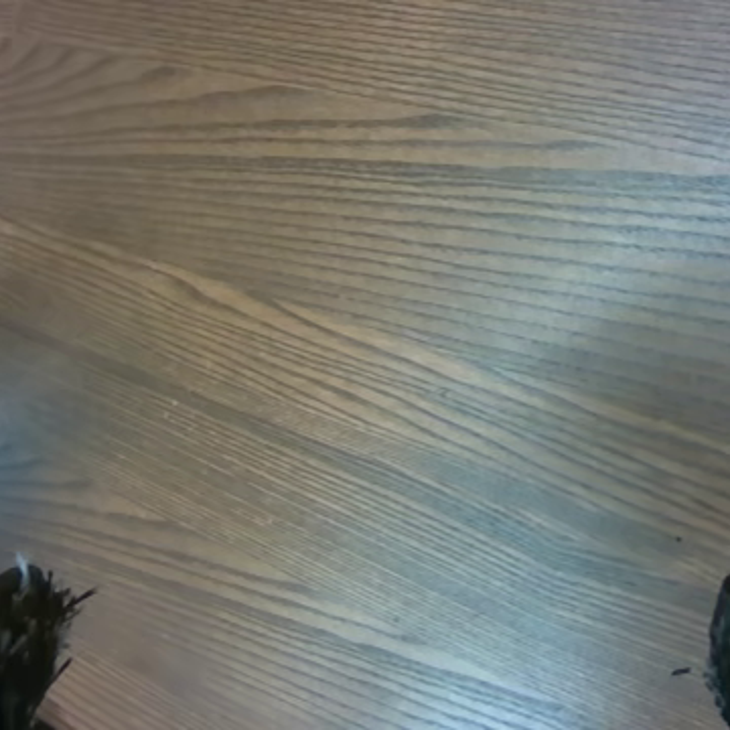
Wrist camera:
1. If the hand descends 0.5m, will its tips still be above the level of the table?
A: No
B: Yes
A
